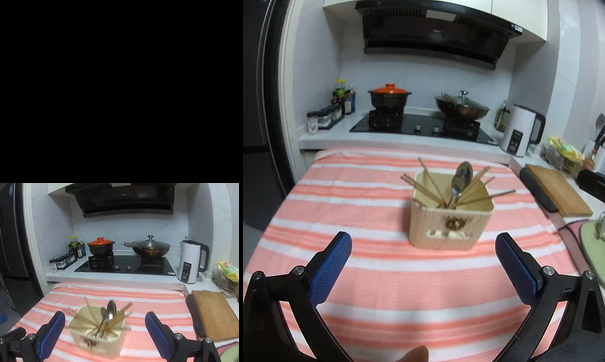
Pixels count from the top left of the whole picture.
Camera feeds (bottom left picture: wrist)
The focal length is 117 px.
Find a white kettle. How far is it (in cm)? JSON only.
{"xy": [190, 261], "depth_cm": 51.4}
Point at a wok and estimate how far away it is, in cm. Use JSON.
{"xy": [150, 247], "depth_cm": 72.7}
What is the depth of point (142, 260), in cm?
86.7
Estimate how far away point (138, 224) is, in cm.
103.3
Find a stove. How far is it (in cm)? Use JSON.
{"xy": [125, 266], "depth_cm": 88.9}
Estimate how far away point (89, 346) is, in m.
0.318
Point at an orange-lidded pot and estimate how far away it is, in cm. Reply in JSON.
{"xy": [101, 245], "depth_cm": 90.1}
